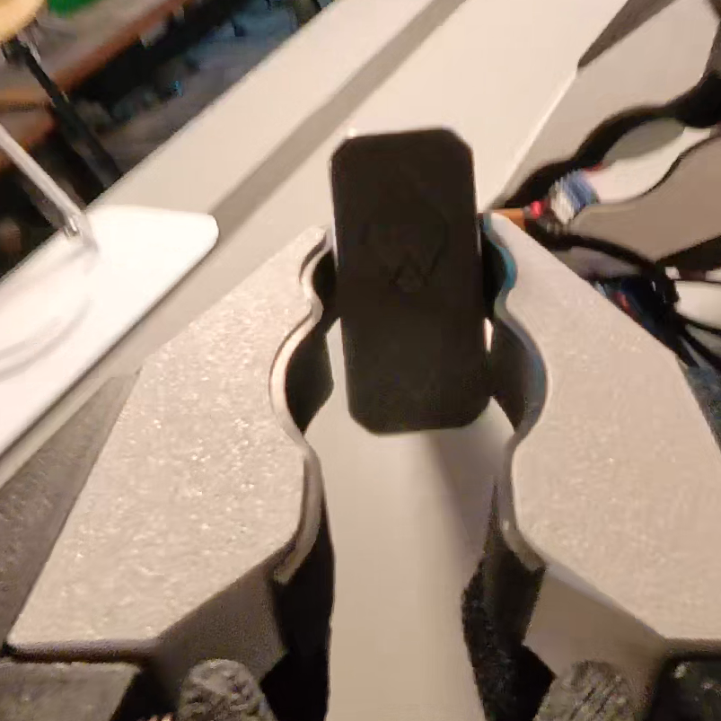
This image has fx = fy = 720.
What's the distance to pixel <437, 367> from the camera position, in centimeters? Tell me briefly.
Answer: Around 12.5 cm.
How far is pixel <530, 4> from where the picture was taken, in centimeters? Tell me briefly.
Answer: Roughly 51.3 cm.
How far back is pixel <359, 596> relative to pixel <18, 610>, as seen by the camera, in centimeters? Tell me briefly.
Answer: Approximately 17.0 cm.
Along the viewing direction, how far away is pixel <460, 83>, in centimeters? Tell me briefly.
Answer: Roughly 46.9 cm.
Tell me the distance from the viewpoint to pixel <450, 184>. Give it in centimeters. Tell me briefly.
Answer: 12.1 cm or so.
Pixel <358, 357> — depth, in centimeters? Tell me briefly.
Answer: Close to 12.5 cm.
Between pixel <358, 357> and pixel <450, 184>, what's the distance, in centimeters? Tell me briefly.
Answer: 3.4 cm or so.
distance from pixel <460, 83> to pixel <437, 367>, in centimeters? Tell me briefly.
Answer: Estimated: 39.7 cm.
